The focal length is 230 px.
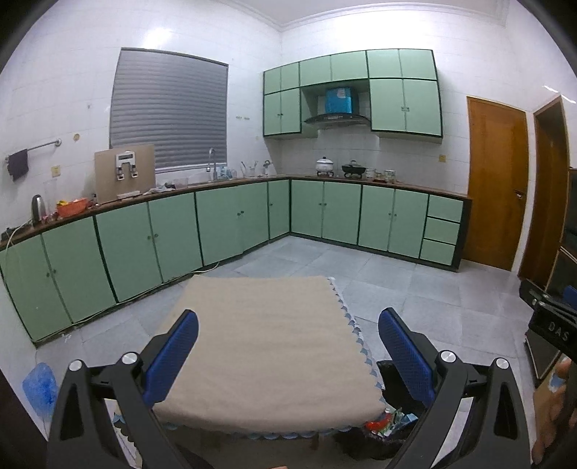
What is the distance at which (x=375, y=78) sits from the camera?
188.3 cm

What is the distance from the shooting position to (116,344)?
958 mm

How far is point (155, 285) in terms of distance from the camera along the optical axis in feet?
5.11

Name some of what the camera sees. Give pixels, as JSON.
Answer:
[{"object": "bin", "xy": [383, 435]}]

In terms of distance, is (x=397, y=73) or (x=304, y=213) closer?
(x=397, y=73)

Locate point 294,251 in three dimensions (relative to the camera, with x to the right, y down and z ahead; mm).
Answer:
(62, 187, 2466)

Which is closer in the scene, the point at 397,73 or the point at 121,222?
the point at 121,222

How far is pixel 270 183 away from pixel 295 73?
1590mm

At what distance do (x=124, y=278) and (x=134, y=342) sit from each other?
542mm

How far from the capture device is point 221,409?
321 mm

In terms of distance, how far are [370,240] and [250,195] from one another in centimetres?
138.6

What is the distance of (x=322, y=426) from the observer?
0.30m

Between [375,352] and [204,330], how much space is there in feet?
3.07

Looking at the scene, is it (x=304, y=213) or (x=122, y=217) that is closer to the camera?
(x=122, y=217)

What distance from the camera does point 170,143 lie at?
6.367 feet

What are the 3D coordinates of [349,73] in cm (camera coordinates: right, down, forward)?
(69.8, -188.6, 203.3)

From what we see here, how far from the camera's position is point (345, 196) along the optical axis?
2.42m

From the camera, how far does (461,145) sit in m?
1.87
